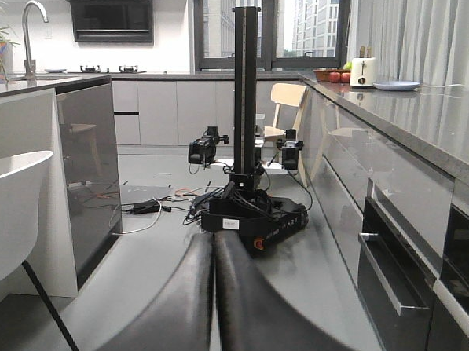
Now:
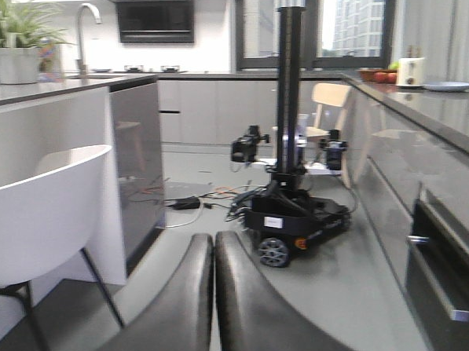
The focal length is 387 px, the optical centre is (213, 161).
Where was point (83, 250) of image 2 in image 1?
[24, 263]
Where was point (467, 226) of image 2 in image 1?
[411, 223]
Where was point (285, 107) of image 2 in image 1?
[241, 107]
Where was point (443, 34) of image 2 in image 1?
[393, 35]
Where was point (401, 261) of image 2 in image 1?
[354, 257]
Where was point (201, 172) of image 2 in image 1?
[162, 174]
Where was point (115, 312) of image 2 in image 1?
[63, 328]
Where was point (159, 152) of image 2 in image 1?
[116, 155]
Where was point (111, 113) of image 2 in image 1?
[58, 115]
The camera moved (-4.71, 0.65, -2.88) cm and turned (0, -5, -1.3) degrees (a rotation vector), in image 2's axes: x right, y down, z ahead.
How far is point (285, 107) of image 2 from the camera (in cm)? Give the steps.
Same point in image 1: (241, 107)
Lens distortion: small
Without the rotation = (241, 107) rotated by (0, 5, 1.3) degrees = (276, 107)
Parallax in x = 276 − 285 = -9 px, too small to triangulate
Depth by eye ≈ 206.6 cm
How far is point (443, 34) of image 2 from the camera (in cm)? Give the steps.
Same point in image 1: (393, 35)
Lens distortion: small
Without the rotation = (393, 35) rotated by (0, 5, 1.3) degrees = (439, 34)
Parallax in x = 439 − 443 = -4 px, too small to triangulate
Depth by eye ≈ 291.1 cm
